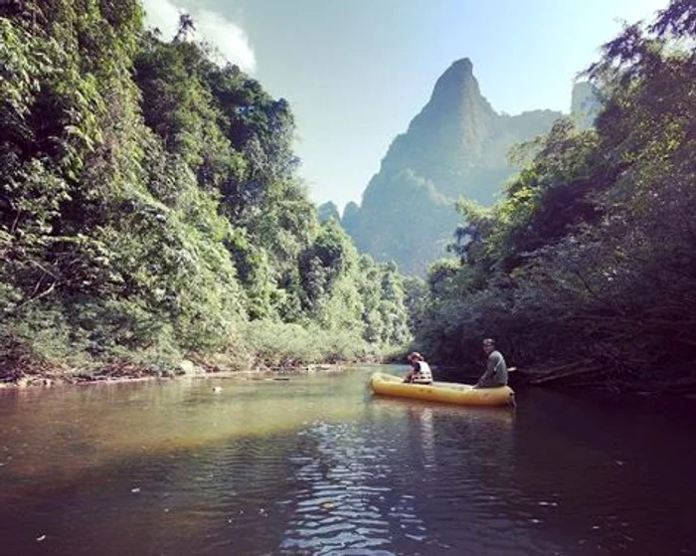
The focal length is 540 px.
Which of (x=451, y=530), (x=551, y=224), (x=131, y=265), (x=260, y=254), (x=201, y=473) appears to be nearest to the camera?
(x=451, y=530)

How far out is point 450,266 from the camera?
45844mm

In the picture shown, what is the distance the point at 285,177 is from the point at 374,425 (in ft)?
106

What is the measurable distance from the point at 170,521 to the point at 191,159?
78.0 ft

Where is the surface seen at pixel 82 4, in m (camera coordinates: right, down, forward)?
(-7.97, -8.19, 16.28)

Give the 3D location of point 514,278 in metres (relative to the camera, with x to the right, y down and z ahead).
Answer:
(5.87, 0.04, 19.17)

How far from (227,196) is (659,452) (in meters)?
29.9

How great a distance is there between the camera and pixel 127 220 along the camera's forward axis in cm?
1736

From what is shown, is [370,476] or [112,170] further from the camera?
[112,170]

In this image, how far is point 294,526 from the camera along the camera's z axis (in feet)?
12.6

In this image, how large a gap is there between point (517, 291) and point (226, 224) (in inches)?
711

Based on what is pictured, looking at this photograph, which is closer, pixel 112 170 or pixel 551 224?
pixel 112 170

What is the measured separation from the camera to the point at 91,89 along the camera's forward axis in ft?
50.6

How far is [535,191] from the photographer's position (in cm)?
2395

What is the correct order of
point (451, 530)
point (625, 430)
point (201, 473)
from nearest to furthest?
1. point (451, 530)
2. point (201, 473)
3. point (625, 430)

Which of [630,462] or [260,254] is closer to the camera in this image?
[630,462]

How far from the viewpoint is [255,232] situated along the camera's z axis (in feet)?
115

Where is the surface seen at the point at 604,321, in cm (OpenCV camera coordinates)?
(625, 107, 1327)

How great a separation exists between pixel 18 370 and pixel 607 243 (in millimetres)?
13688

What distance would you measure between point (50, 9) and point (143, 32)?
12.2 meters

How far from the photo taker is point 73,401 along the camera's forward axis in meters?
10.4

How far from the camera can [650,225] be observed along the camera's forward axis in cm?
911

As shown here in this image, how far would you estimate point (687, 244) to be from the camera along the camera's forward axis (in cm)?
855
